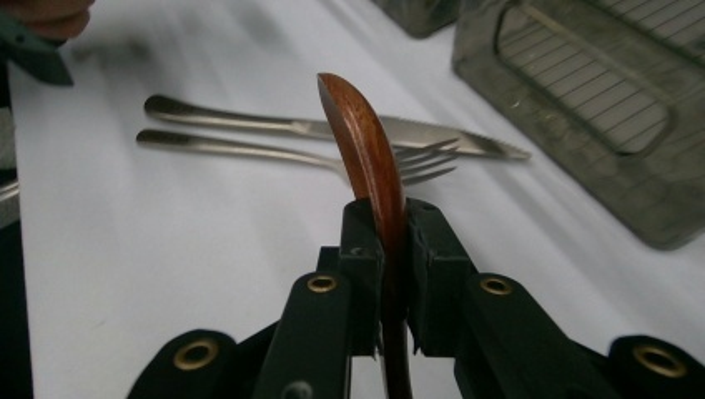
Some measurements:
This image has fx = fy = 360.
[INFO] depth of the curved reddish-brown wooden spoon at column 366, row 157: 3.5 inches
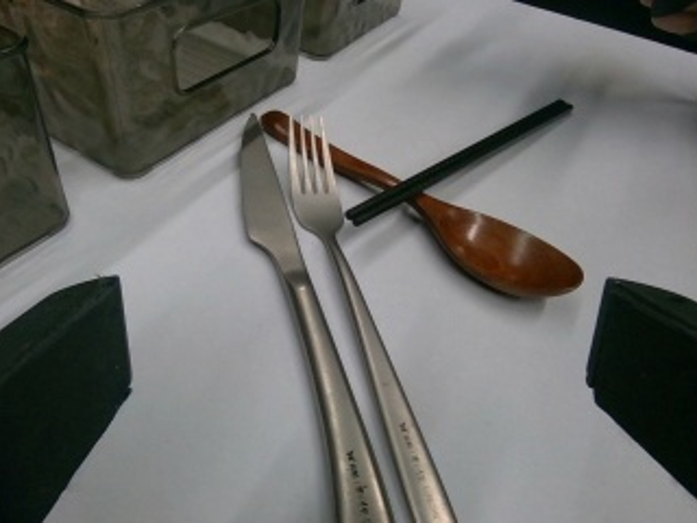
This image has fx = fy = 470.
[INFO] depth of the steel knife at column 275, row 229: 8.3 inches
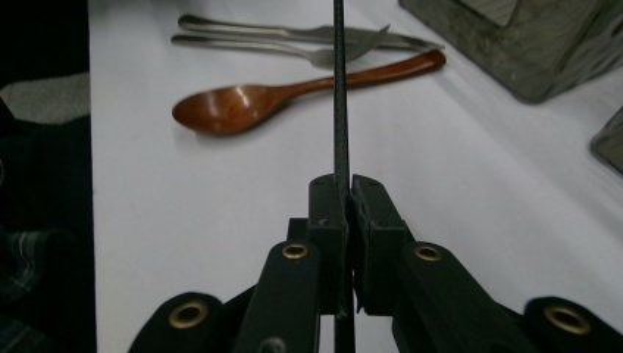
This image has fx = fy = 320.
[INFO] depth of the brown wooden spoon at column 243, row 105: 8.1 inches
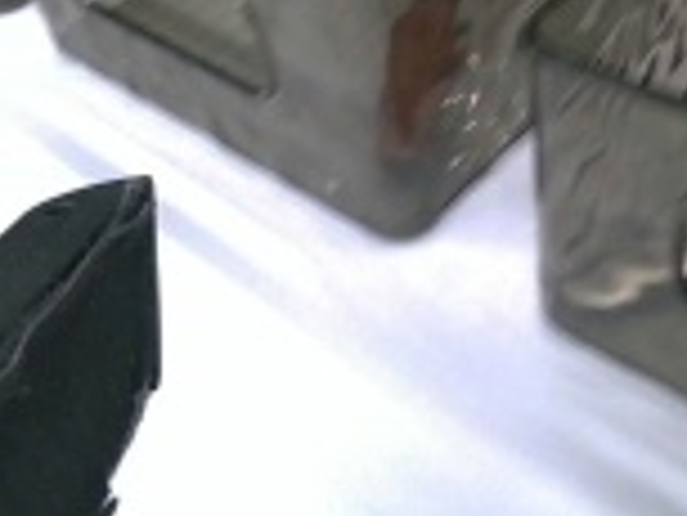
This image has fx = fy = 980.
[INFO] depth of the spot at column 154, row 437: 8.3 inches
